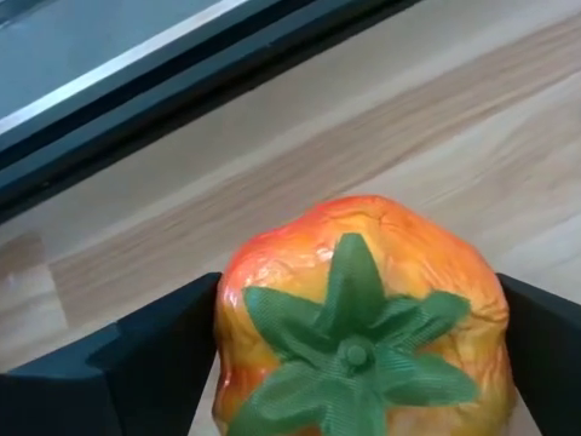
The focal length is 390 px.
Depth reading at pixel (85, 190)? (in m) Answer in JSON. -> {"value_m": 0.156}
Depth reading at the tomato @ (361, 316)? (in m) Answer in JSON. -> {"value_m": 0.074}
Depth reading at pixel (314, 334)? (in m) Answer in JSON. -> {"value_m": 0.074}
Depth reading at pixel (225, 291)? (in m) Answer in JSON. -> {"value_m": 0.086}
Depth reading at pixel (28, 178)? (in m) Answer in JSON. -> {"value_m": 0.146}
